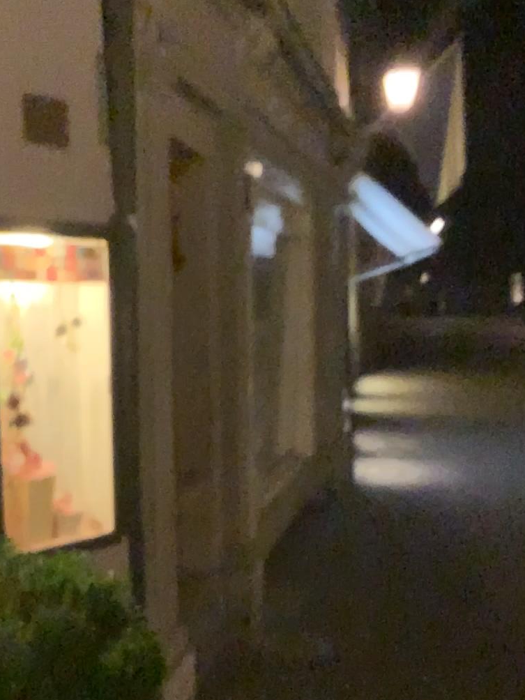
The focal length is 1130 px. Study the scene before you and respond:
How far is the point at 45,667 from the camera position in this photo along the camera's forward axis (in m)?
2.49

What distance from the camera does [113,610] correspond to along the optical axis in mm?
2763

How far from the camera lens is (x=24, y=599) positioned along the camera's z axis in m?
2.69

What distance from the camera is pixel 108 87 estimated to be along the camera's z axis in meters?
3.51

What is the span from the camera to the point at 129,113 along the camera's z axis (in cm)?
360
